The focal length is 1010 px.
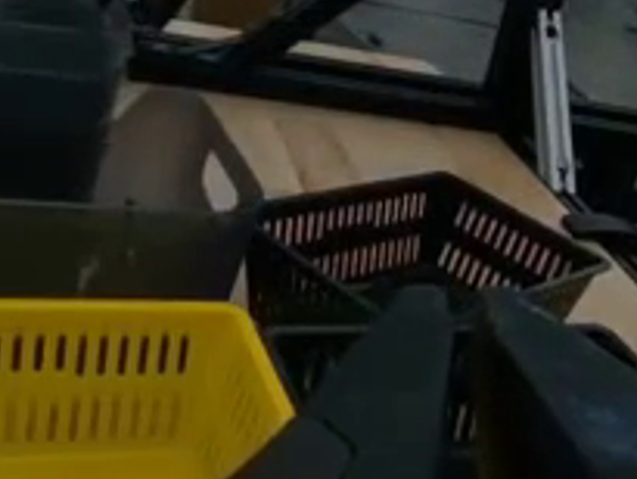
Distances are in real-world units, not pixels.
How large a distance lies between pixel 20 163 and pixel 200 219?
85mm

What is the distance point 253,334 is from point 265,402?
0.03 meters

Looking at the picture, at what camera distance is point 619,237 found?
2.224 ft

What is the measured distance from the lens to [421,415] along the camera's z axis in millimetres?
75

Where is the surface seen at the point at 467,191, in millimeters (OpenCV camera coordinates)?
(81, -27, 539)

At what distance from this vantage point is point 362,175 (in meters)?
0.67

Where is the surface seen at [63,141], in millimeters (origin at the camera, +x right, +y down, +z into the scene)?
(-102, -40, 410)

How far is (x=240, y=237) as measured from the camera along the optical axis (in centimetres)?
40.1

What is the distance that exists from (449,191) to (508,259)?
50mm

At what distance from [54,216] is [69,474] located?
8.9 cm

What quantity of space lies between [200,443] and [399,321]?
0.936 ft

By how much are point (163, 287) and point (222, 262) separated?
2.6cm

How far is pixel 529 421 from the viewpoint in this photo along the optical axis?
0.08 metres

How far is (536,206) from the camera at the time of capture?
0.70m

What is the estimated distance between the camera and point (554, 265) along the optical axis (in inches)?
19.91

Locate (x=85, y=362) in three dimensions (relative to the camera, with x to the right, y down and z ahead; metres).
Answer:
(-0.079, 0.042, 0.356)

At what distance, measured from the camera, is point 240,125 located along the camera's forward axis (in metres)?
0.71

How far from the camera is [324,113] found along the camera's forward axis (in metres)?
0.78
